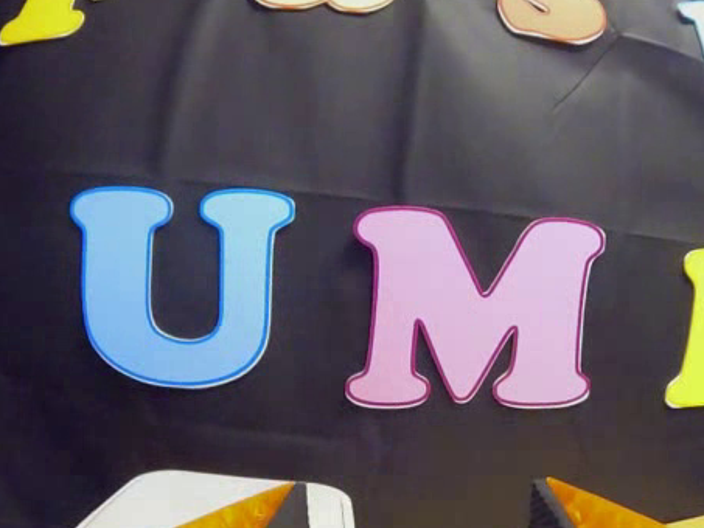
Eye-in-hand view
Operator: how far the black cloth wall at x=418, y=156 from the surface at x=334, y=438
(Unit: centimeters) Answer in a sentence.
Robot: In the real scene, the black cloth wall at x=418, y=156 and the surface at x=334, y=438 are separated by 47.1 cm, point to point.
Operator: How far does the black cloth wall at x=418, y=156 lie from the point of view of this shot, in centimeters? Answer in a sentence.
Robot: The distance from the camera to the black cloth wall at x=418, y=156 is 67.9 cm.
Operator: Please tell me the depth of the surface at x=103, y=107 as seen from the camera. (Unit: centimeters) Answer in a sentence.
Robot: In this image, the depth of the surface at x=103, y=107 is roughly 68.1 cm.
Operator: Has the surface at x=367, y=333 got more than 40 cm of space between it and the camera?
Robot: yes
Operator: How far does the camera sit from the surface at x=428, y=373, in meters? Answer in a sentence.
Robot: Measured from the camera, the surface at x=428, y=373 is 0.667 m away.
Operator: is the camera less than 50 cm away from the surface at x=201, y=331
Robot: no
